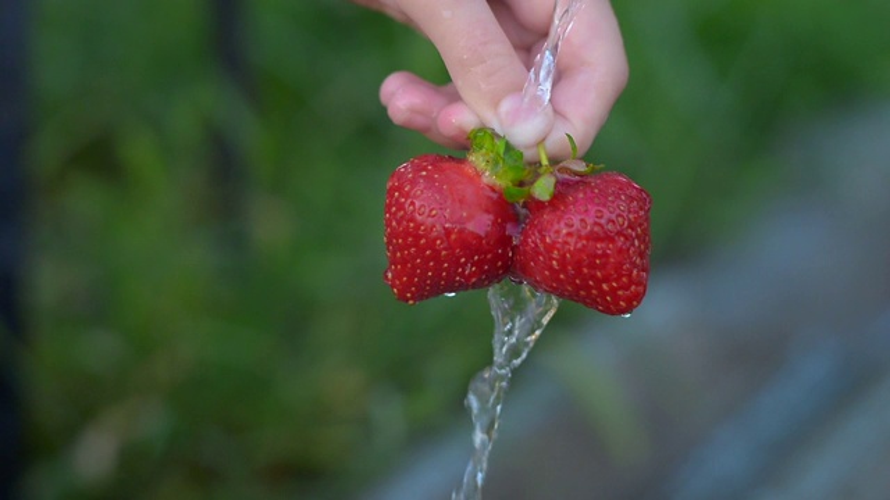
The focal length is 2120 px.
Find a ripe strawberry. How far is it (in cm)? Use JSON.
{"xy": [445, 229], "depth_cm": 55.4}
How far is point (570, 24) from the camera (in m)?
0.595
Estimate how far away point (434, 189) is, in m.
0.559
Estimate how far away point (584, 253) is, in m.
0.556
